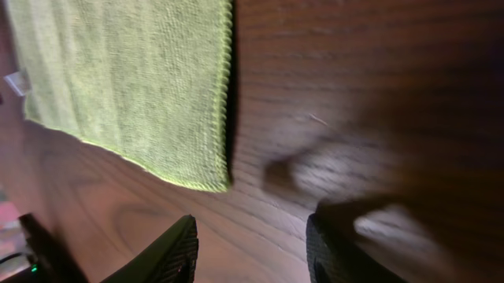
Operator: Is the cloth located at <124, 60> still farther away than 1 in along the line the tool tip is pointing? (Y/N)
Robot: Y
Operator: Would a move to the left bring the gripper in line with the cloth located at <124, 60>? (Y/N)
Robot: Y
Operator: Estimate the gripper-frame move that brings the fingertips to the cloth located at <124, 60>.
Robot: 2.8 in to the left, then 2.1 in up, then 3.1 in forward
